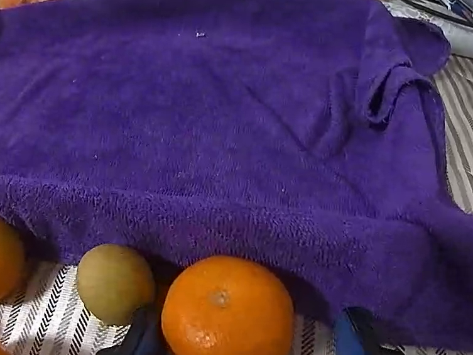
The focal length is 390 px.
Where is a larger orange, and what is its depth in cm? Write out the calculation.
Pixel: (228, 314)
Endpoints: (161, 314), (292, 329)
Size in pixels = √((292 − 161)² + (329 − 314)²) = 132 px
Actual size ≈ 3.7 cm
Distance from the camera = focal length × actual size / size in pixels = 390 × 3.7 / 132 = 10.9 cm
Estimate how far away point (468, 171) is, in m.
0.172
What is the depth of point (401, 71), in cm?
15.7
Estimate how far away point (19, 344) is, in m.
0.121
